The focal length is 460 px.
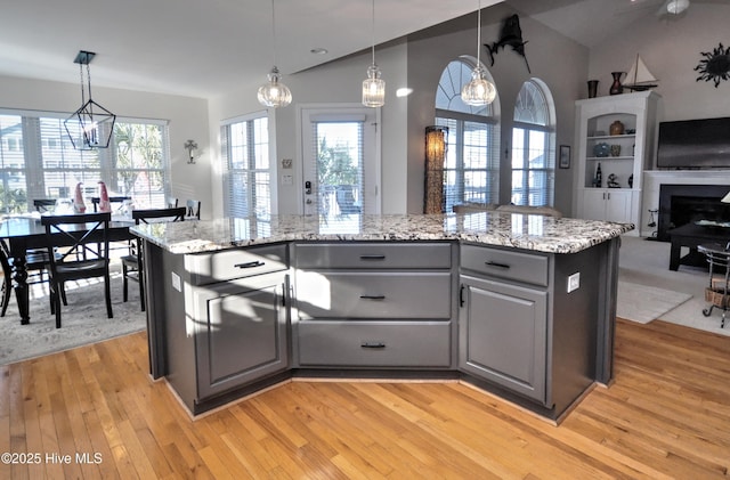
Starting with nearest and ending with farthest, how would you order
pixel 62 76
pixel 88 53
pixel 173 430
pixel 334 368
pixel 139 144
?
pixel 173 430, pixel 334 368, pixel 88 53, pixel 62 76, pixel 139 144

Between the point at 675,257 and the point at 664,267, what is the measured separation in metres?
0.23

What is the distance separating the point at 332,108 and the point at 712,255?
4234 mm

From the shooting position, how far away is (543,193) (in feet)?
26.6

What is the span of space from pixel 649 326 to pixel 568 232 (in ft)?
6.04

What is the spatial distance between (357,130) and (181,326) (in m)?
3.92

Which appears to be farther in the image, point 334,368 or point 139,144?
point 139,144

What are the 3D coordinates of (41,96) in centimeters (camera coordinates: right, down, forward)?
(-432, -192, 612)

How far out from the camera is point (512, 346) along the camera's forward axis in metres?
2.34

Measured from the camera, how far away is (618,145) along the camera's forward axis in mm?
8594

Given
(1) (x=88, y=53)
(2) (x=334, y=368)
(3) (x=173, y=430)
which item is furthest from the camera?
(1) (x=88, y=53)

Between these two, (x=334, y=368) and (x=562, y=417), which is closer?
(x=562, y=417)

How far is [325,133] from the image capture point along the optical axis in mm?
5867

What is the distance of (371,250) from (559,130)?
6.93m

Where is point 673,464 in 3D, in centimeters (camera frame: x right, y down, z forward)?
(131, 95, 194)

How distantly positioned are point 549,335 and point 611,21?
814cm

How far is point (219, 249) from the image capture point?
2.26 metres

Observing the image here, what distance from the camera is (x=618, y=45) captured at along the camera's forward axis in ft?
27.8

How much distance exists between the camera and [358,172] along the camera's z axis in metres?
5.83

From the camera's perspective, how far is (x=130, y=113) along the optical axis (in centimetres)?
685

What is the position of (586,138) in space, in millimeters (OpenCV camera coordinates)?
(4201, -1922, 8672)

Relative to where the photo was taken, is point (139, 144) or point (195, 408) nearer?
point (195, 408)

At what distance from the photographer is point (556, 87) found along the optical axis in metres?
8.04
